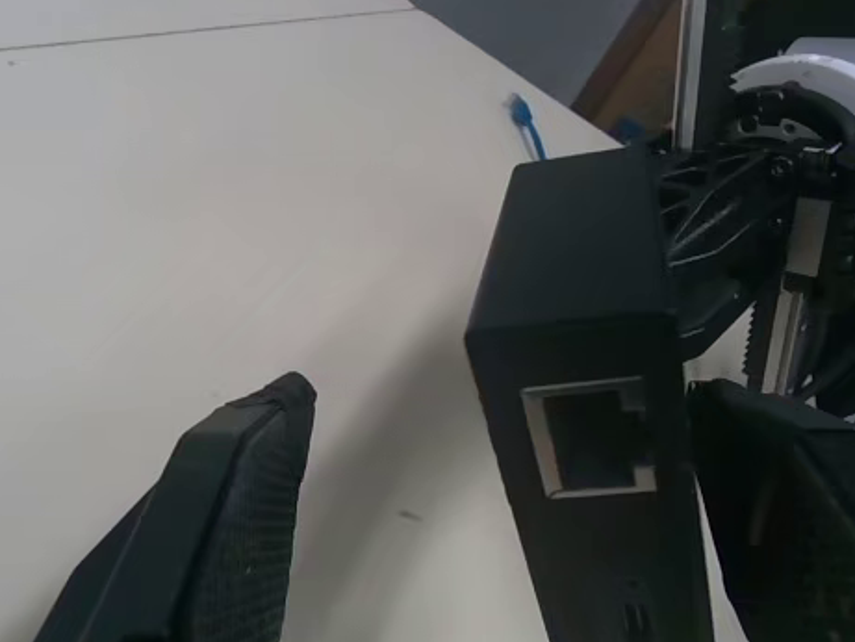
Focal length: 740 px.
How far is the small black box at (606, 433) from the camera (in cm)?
8.1
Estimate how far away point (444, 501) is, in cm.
21.9
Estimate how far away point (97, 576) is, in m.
0.063
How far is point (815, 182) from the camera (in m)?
0.152
